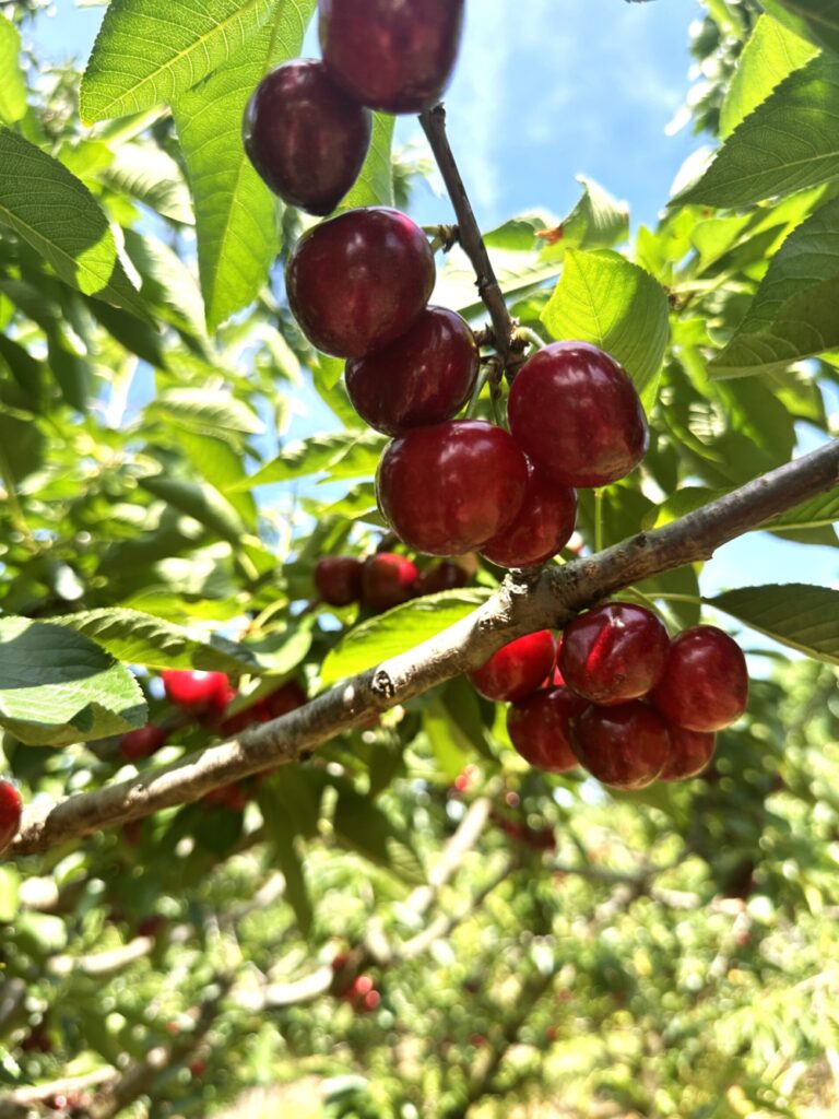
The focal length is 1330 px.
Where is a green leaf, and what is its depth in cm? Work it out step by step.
Location: (398, 633)
Edge pixels: (321, 670), (482, 590)
Size in pixels = sqrt((482 - 321)^2 + (670 - 590)^2) = 180 px
Real size: about 4.0 cm
Distance from the camera = focal length * real size / size in pixels = 1330 * 4.0 / 180 = 29.6 cm
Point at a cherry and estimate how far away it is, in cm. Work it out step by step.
Location: (306, 136)
Edge pixels: (285, 62), (328, 213)
Size in pixels = sqrt((328 - 285)^2 + (213 - 62)^2) = 157 px
Real size: about 2.5 cm
Distance from the camera = focal length * real size / size in pixels = 1330 * 2.5 / 157 = 21.2 cm
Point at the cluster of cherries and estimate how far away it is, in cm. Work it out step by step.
Location: (617, 696)
Edge pixels: (476, 690), (747, 696)
Size in pixels = sqrt((747 - 476)^2 + (696 - 690)^2) = 271 px
Real size: about 5.5 cm
Distance from the camera = focal length * real size / size in pixels = 1330 * 5.5 / 271 = 27.0 cm
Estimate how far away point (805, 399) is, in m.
0.352
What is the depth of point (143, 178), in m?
0.363
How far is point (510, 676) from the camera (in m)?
0.290
